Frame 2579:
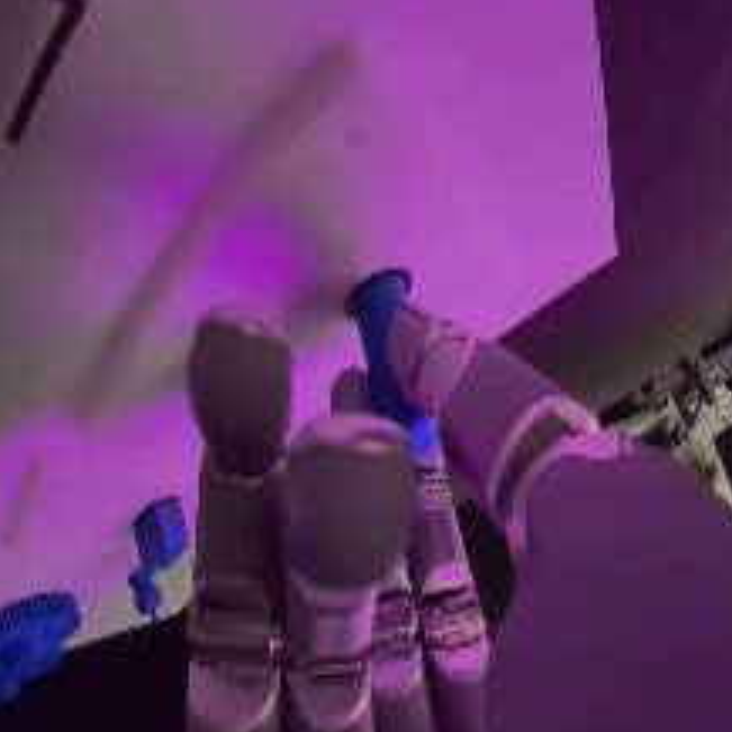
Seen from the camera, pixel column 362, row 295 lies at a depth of 139 mm.
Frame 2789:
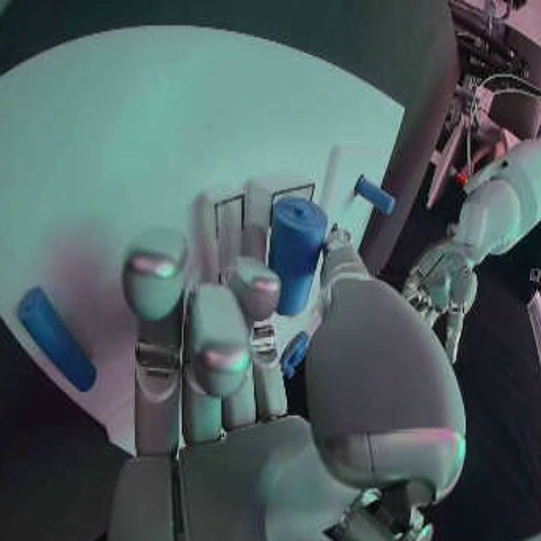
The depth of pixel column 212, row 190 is 113 mm.
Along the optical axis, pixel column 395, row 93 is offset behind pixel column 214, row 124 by 102 mm.
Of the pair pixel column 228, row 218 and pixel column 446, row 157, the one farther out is pixel column 446, row 157.
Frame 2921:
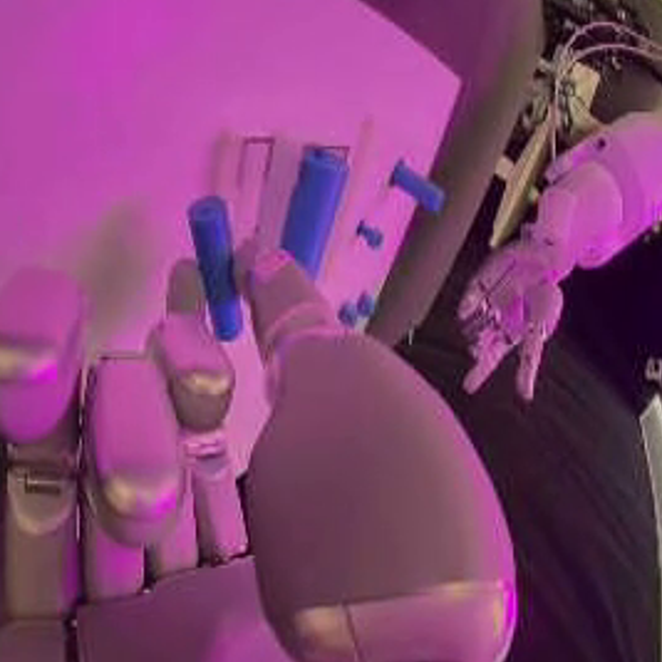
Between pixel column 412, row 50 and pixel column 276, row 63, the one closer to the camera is pixel column 276, row 63.
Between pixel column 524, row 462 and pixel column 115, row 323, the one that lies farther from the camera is pixel column 524, row 462.
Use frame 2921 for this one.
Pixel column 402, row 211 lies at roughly 347 mm from the camera.
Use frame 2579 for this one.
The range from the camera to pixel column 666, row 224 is 202 mm.
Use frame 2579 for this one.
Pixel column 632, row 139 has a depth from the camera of 141 mm.
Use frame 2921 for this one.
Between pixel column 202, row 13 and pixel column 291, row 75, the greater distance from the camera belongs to pixel column 291, row 75.
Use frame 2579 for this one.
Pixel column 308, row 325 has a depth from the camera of 148 mm.
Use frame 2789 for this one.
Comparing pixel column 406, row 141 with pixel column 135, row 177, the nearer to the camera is pixel column 135, row 177.
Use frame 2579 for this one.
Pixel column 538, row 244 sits 175 mm from the camera.
